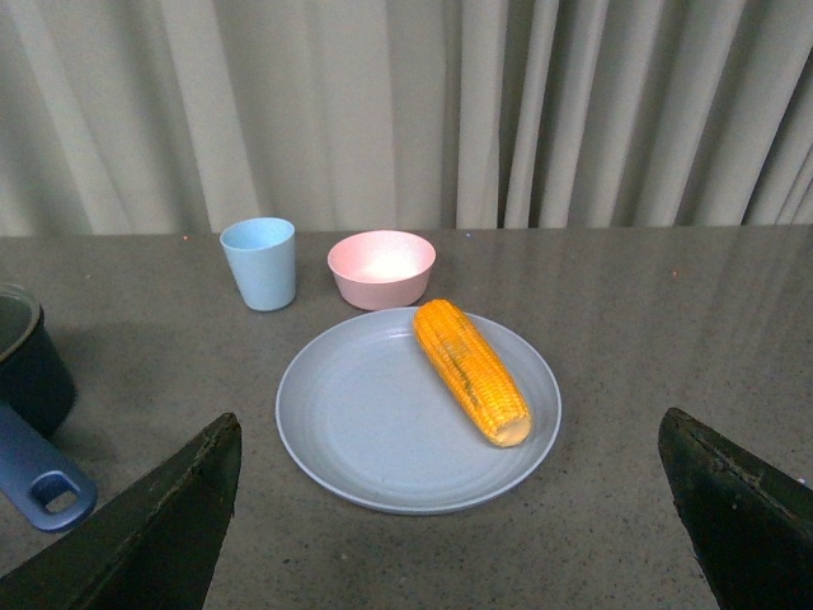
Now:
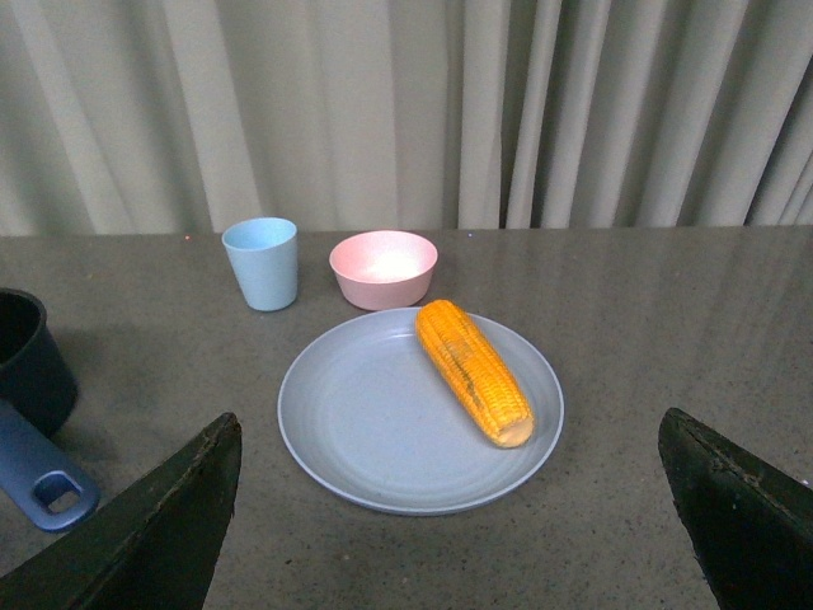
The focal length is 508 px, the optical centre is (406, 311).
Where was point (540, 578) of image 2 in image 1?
[538, 577]
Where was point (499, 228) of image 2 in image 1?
[498, 227]
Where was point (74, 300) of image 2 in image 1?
[72, 301]
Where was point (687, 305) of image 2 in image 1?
[685, 304]
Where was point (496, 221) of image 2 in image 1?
[494, 221]
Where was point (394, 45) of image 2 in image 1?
[392, 45]
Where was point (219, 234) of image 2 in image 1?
[217, 234]
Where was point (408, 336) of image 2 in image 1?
[406, 335]
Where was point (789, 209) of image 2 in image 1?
[787, 207]
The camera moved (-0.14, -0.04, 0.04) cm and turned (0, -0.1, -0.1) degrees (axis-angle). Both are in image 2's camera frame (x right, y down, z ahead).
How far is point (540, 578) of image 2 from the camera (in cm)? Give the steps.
In image 1: (538, 577)
Lens distortion: small
Without the rotation = (538, 577) rotated by (0, 0.1, 0.1) degrees = (538, 577)
Shift in x = 538 - 540 = -2 px, too small to triangulate
Estimated depth ≈ 30.8 cm
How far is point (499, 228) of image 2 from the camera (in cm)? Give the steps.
In image 1: (498, 227)
Lens distortion: small
Without the rotation = (498, 227) rotated by (0, 0.1, 0.1) degrees = (499, 227)
Shift in y = 227 - 228 = -1 px, too small to triangulate
Estimated depth ≈ 73.9 cm
